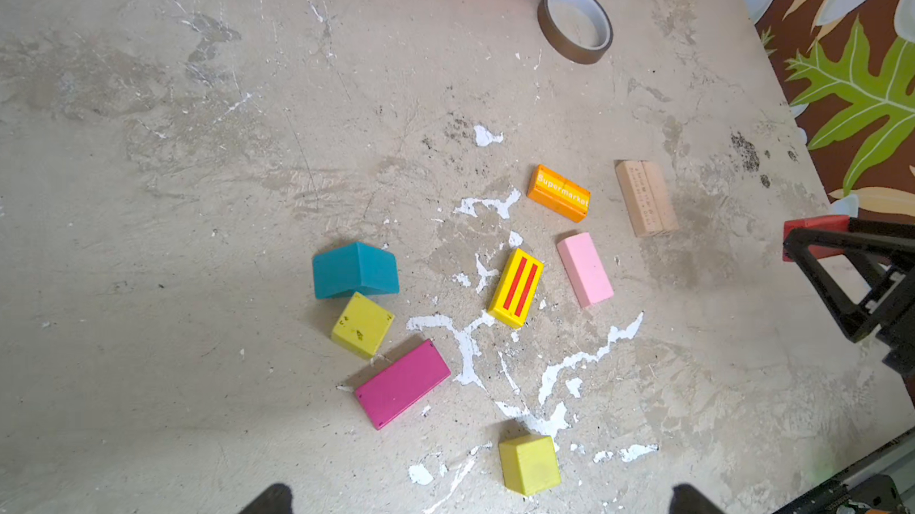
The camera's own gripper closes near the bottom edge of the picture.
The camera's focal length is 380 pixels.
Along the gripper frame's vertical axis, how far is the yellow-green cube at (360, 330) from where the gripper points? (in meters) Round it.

down by 0.04

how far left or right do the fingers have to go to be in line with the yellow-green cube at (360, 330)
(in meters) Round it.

left by 0.07

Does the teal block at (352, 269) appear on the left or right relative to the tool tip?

left

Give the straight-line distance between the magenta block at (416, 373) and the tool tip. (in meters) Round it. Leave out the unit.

0.17

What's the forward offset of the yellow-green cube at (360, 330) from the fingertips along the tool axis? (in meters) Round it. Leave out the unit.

0.15

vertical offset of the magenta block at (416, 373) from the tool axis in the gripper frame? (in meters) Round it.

down by 0.08

